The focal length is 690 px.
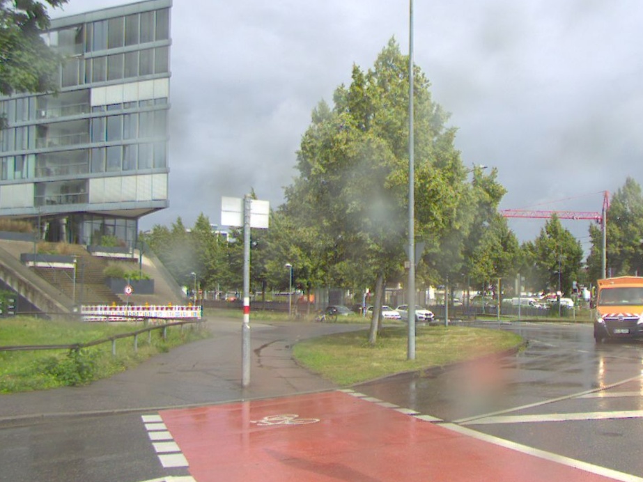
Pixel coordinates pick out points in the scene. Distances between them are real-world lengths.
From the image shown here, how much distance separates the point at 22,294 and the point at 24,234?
13.3 m

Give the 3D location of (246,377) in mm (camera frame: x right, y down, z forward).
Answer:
(-1406, 2455, 12624)

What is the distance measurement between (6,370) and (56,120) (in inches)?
2575

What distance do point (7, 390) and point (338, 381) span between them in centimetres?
597

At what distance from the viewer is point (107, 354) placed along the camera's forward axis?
15.0 metres

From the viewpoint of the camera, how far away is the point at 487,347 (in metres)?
20.3

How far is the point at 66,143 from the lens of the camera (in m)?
69.4

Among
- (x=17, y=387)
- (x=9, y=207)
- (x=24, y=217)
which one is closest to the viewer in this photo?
(x=17, y=387)

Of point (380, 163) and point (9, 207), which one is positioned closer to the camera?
point (380, 163)

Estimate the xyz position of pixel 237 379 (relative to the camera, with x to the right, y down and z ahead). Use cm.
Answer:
(-157, 250, 1265)

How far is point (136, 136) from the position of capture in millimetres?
65953

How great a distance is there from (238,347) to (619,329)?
61.8 feet

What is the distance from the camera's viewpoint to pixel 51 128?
240 feet

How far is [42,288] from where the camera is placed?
1915 inches

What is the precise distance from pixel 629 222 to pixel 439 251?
156 ft

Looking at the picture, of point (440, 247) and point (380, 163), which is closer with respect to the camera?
point (380, 163)

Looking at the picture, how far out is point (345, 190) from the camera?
23047 millimetres

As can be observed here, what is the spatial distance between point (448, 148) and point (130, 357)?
59.7 feet

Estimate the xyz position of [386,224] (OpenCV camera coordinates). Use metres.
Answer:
(2.13, -0.51, 22.52)

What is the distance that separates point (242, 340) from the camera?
12714 millimetres

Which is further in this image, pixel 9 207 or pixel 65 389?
pixel 9 207

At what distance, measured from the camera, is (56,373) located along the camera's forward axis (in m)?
12.2

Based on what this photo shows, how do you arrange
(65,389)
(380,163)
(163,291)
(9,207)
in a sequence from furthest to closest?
(9,207), (163,291), (380,163), (65,389)
